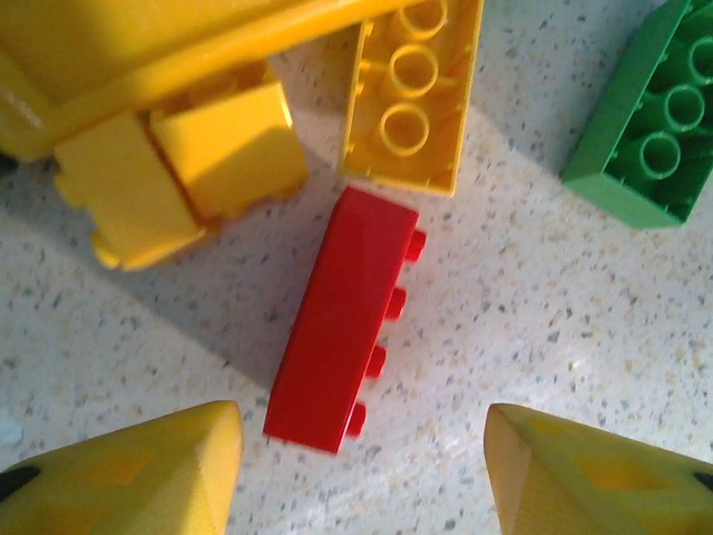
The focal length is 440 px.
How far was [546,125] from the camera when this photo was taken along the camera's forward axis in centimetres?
14.3

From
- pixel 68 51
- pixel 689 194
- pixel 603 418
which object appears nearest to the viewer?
pixel 68 51

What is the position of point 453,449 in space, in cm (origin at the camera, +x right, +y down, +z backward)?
(3.2, 6.0, -14.2)

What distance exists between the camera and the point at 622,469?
0.223 feet

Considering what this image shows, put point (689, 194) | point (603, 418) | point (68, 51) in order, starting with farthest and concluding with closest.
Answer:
point (603, 418) → point (689, 194) → point (68, 51)

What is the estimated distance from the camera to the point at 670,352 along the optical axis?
0.495ft

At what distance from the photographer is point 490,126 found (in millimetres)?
140

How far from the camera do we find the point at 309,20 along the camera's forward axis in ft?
0.33

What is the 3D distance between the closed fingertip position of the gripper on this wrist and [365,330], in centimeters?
2.2

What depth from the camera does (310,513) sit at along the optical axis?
136 millimetres

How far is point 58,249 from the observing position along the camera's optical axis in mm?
125

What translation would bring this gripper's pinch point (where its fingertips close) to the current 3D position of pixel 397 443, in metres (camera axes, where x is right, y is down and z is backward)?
(0.012, 0.022, -0.046)

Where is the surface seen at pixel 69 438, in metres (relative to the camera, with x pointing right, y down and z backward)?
(-0.085, 0.051, -0.126)

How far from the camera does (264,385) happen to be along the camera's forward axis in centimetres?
13.3

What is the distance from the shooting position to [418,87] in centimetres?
11.6

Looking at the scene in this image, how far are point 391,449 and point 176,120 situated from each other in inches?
4.46

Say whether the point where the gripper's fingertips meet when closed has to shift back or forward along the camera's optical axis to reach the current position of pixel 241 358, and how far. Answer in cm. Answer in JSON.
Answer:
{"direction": "forward", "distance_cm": 3.9}

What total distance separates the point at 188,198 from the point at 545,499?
98mm

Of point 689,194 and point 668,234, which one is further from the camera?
point 668,234

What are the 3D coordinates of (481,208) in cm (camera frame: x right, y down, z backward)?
(4.1, -1.9, -14.1)

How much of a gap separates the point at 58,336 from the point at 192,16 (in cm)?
9.6

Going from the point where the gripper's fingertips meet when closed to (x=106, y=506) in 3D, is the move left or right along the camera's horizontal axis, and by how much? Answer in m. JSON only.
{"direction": "left", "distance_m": 0.034}

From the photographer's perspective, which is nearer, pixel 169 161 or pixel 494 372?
pixel 169 161

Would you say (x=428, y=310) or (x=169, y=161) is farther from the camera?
(x=428, y=310)

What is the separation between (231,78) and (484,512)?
151mm

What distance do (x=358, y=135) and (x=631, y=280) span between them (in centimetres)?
10.8

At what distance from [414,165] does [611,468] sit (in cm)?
8.0
